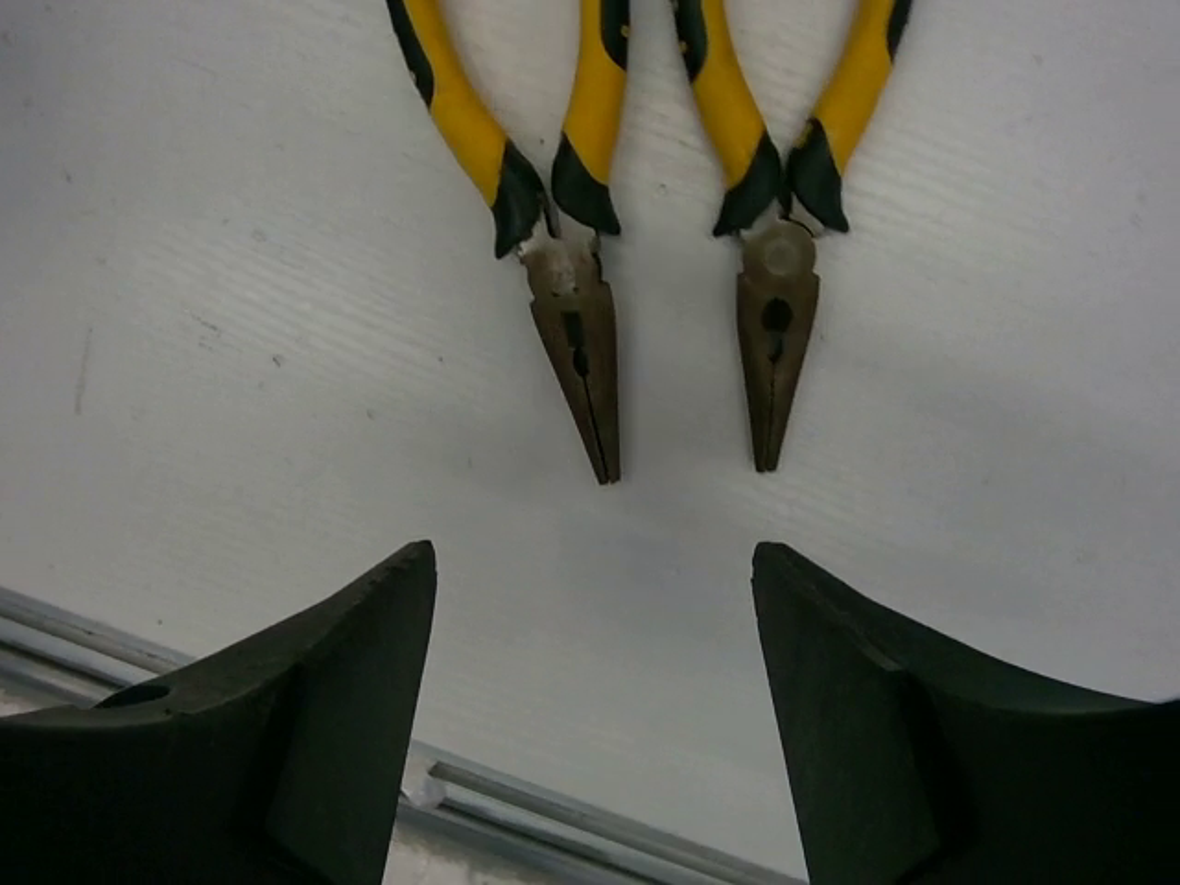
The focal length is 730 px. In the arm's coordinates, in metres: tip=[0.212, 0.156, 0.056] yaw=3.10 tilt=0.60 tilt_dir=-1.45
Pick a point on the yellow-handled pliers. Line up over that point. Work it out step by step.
Yellow-handled pliers: at (572, 294)
Going straight down, the gripper lands at: (614, 475)
Error right in the image ≈ -0.011 m
Error up in the image ≈ 0.051 m
Image right, in the arm's axes = (cos(yaw), sin(yaw)) = (cos(3.10), sin(3.10)) = (-0.999, 0.042)
Image up, in the arm's axes = (-sin(yaw), cos(yaw)) = (-0.042, -0.999)
Move = error right × image right + error up × image up = -0.011 × (-0.999, 0.042) + 0.051 × (-0.042, -0.999) = (0.009, -0.051) m
Target = tip + move = (0.212, 0.156) + (0.009, -0.051) = (0.221, 0.105) m
Length of the move = √(0.009² + (-0.051)²) = 0.052 m
Lined up before moving (within 0.02 m)? 0.052 ≥ 0.02, so no
